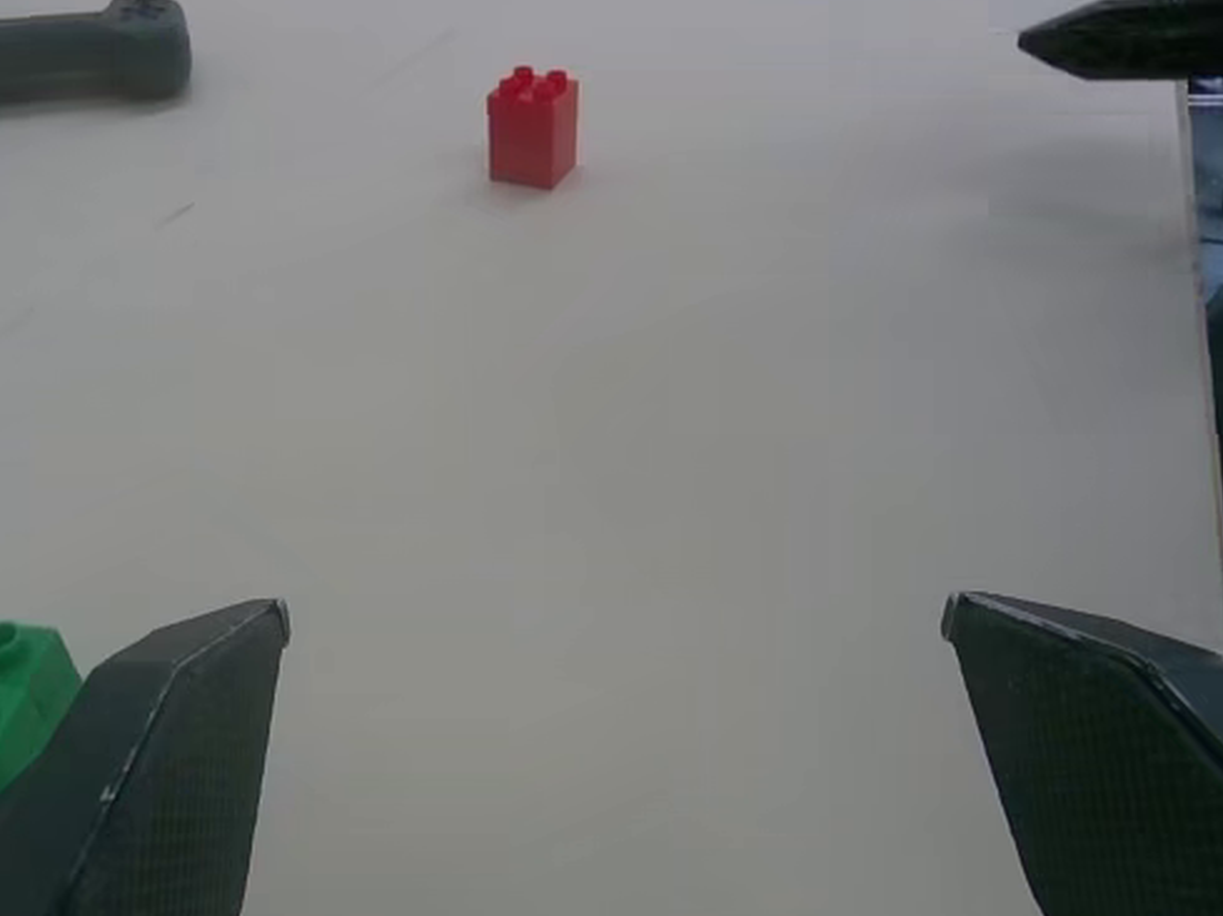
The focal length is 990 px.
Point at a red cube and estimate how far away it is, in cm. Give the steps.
Pixel: (527, 106)
Edge pixels: (529, 182), (534, 73)
Size in pixels = √((534 - 529)² + (182 - 73)²) = 109 px
Actual size ≈ 4.1 cm
Distance = focal length × actual size / size in pixels = 990 × 4.1 / 109 = 37.2 cm
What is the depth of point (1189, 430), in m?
0.286
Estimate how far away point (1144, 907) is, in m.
0.070
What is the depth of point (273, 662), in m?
0.097
